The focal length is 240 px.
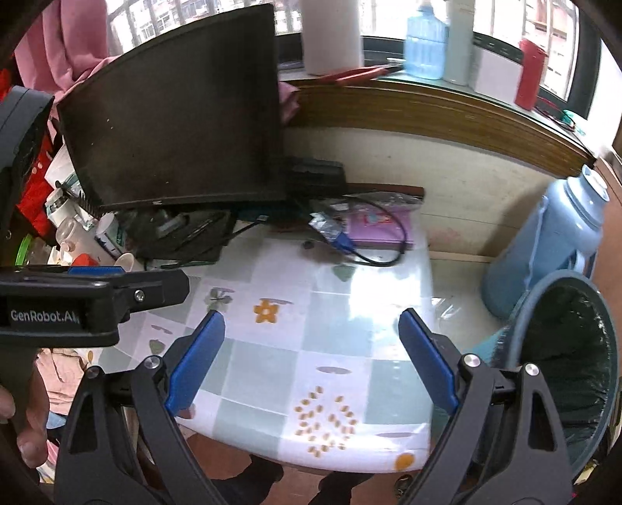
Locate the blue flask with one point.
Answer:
[544, 249]

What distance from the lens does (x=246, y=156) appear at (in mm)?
325

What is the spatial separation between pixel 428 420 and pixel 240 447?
0.263 metres

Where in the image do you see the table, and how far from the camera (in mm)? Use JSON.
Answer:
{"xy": [331, 342], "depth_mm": 327}

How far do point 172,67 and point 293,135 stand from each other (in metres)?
0.252

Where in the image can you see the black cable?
(383, 264)

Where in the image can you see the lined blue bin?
(572, 350)

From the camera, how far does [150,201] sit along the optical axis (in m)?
0.387

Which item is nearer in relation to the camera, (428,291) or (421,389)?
(421,389)

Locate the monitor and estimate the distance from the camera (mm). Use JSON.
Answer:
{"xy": [179, 128], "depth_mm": 291}

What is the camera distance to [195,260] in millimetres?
428

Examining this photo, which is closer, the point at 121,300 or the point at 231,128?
the point at 121,300

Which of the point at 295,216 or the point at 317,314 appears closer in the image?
the point at 317,314

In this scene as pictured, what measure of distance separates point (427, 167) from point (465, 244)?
0.908ft

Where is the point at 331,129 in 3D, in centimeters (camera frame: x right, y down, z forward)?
(3.4, -21.1, 38.6)

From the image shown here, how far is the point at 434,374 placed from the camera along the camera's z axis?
74 mm

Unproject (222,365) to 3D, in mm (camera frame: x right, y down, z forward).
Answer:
(-136, 177, 318)

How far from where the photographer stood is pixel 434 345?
0.266 feet

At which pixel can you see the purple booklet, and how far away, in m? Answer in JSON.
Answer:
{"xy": [383, 229], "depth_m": 0.416}

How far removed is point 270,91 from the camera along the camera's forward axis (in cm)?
25.7

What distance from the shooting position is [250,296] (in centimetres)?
38.3

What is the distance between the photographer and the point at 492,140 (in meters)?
0.299

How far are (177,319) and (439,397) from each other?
0.422 m
